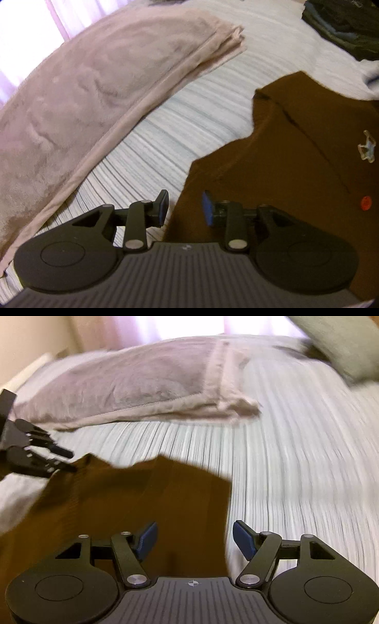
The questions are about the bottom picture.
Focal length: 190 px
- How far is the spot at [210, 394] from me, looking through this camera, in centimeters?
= 29.1
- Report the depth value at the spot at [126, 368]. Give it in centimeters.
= 38.6
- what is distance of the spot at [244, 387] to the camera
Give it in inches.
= 14.6
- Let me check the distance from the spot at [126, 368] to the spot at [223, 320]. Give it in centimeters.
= 125.2
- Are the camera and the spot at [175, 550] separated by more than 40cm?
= No
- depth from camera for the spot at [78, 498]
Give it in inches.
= 9.9
